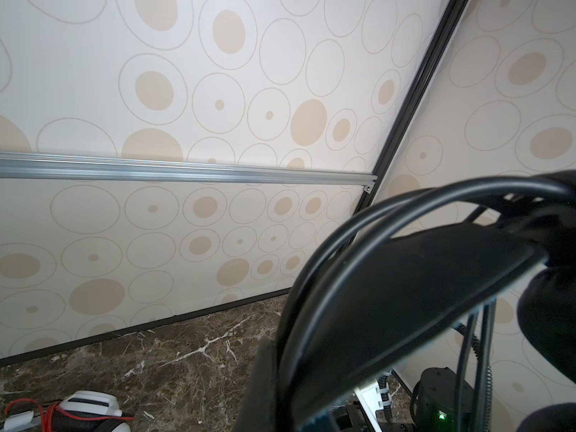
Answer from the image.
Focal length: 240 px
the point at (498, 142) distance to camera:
567 mm
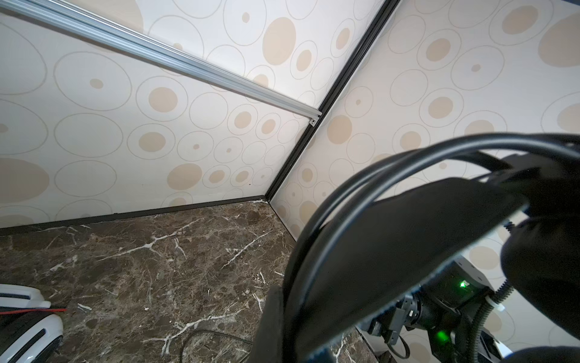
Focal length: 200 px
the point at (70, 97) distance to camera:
365 mm
